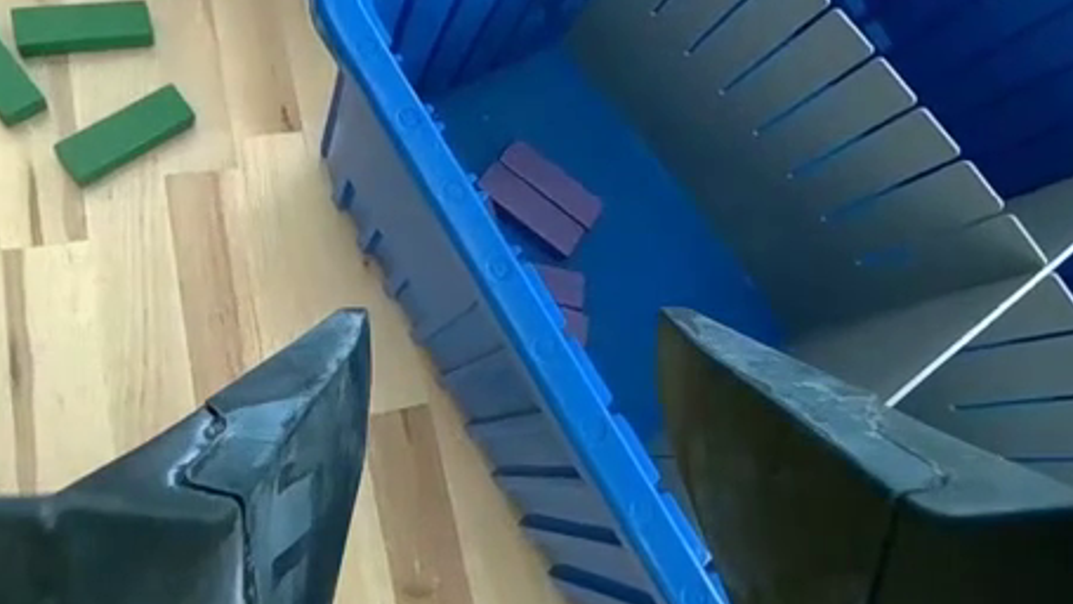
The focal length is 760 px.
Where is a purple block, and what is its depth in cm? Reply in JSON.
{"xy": [522, 204], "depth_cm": 50.5}
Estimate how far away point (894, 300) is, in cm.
44.9
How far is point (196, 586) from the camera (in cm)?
5.1
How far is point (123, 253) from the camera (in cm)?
42.2
